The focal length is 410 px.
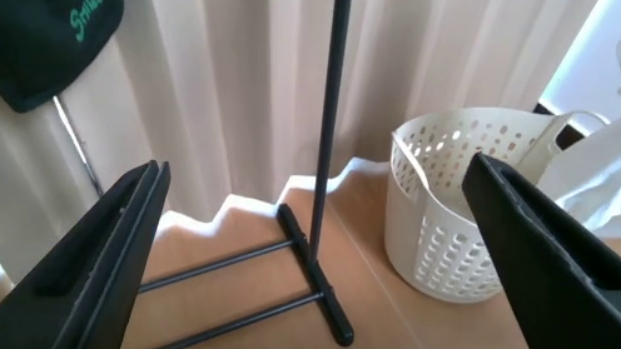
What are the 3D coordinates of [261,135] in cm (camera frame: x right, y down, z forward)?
(-12.0, -9.2, 97.2)

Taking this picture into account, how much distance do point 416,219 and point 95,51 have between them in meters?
0.636

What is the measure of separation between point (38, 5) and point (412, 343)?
90.2cm

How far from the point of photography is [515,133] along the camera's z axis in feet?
3.303

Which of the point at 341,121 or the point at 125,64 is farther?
the point at 341,121

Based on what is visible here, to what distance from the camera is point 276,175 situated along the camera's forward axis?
1092 mm

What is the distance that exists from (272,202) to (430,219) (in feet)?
1.591

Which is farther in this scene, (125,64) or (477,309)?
(477,309)

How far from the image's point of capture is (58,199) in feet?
2.680

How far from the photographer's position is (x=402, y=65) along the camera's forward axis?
1033 mm

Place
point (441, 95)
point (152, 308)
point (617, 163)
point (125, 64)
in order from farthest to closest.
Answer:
point (441, 95)
point (152, 308)
point (125, 64)
point (617, 163)

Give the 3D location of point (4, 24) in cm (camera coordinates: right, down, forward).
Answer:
(-33.6, -16.5, 43.1)

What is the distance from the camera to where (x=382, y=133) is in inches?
47.02

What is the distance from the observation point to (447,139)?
3.426ft

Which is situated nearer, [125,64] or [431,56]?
[125,64]

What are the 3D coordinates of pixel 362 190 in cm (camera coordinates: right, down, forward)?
(15.1, 4.9, 123.3)

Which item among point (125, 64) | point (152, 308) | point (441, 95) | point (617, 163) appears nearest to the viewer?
point (617, 163)

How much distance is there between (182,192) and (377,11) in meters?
0.614

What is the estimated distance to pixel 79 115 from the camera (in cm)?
70.2

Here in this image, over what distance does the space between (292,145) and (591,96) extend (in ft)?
3.079

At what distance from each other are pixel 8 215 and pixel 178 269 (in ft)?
1.266

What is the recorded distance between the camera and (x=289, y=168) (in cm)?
115.5

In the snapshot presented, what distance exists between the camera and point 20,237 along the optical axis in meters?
0.822
